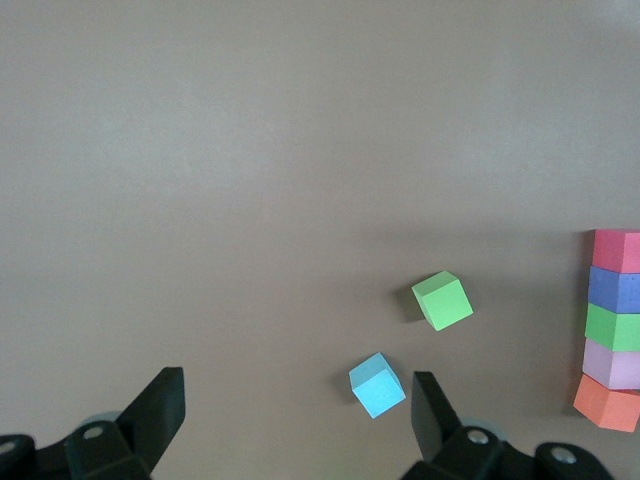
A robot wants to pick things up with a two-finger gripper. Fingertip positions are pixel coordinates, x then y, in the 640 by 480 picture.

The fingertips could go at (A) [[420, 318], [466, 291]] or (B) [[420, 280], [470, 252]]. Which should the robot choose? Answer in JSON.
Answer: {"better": "A", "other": "slips"}

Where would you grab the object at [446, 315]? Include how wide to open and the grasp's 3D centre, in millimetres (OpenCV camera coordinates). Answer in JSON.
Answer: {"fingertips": [[416, 311], [464, 287]], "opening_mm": 81, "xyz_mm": [180, 84, 595]}

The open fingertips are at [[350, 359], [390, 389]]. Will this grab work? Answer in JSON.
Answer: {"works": false, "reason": "finger_hits_object"}

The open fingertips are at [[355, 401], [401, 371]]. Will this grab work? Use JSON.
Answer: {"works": true}

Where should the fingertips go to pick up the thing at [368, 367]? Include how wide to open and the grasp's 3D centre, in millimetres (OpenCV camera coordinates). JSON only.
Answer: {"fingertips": [[350, 390], [403, 378]], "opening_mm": 86, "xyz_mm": [86, 223, 614]}

